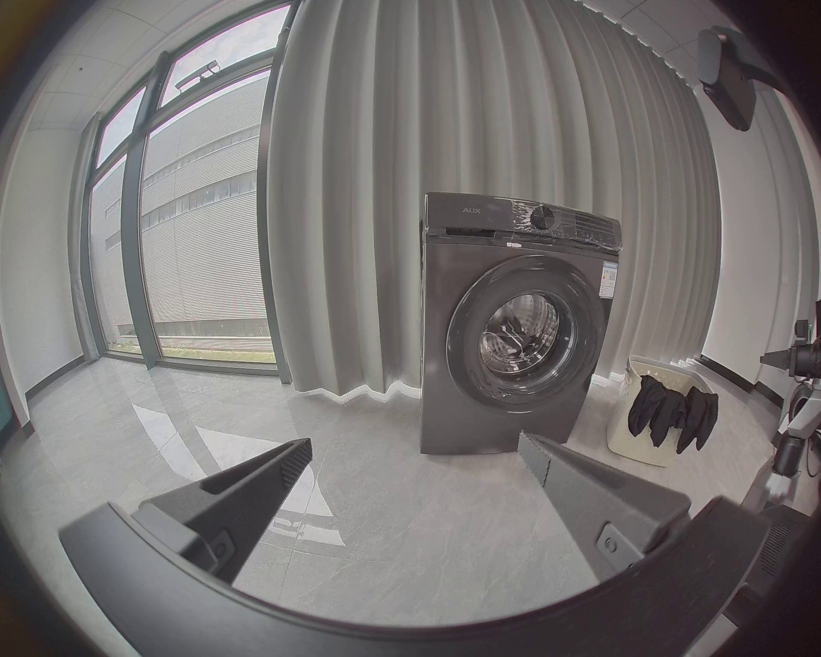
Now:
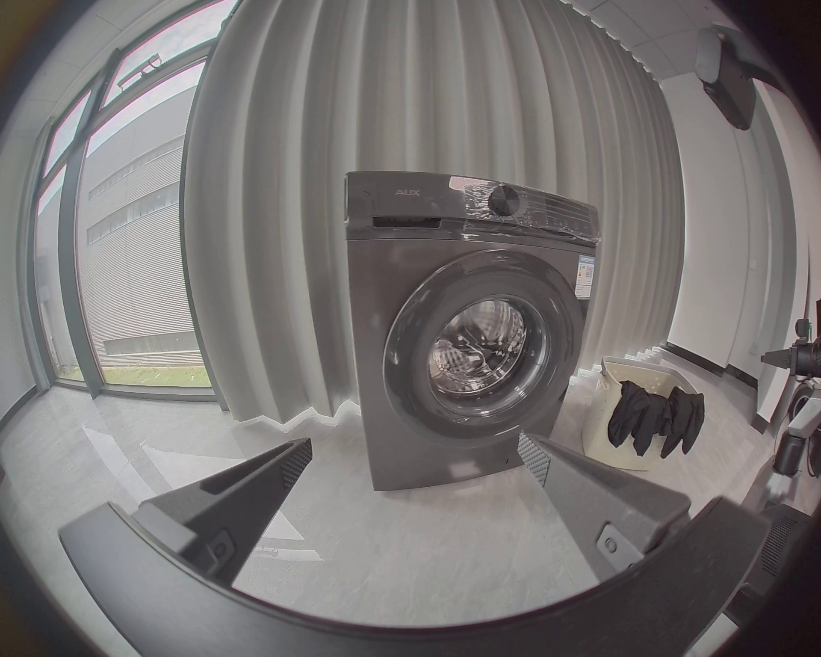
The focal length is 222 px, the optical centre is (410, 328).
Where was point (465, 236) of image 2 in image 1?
[511, 244]
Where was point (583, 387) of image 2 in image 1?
[613, 389]
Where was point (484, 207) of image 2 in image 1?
[527, 222]
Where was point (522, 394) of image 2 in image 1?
[555, 373]
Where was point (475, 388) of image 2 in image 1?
[515, 369]
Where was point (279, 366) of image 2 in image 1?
[343, 345]
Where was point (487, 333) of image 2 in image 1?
[526, 328]
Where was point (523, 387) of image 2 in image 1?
[556, 368]
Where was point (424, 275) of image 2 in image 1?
[480, 272]
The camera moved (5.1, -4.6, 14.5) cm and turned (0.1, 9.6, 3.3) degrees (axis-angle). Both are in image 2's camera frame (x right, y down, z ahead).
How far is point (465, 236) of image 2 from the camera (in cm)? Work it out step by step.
In image 1: (511, 244)
Lens distortion: too large to triangulate
Estimated depth ≈ 38.8 cm
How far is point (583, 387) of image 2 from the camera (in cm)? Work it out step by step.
In image 1: (613, 389)
Lens distortion: too large to triangulate
Estimated depth ≈ 108.7 cm
